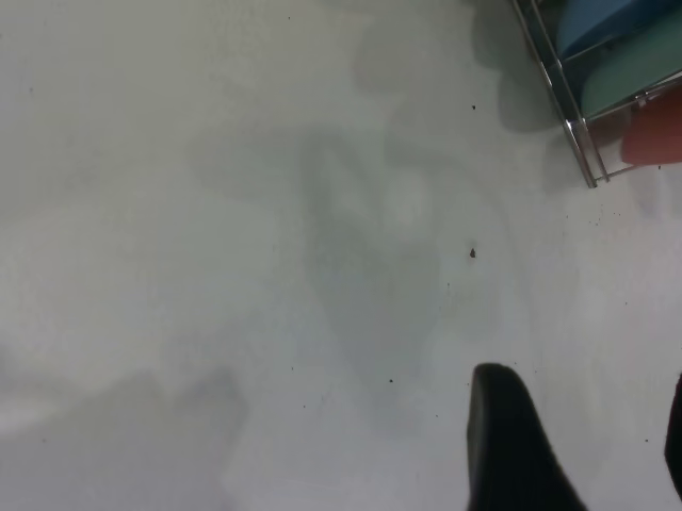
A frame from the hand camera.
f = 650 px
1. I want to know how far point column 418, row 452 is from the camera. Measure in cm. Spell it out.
Twenty-nine centimetres
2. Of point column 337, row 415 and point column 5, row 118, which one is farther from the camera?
Point column 337, row 415
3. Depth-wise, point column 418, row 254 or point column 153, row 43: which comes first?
Point column 153, row 43
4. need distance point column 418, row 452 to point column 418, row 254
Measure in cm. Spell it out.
Nine centimetres
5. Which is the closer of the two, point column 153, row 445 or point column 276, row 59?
Point column 153, row 445
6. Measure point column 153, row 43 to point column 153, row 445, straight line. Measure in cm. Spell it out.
Fifteen centimetres
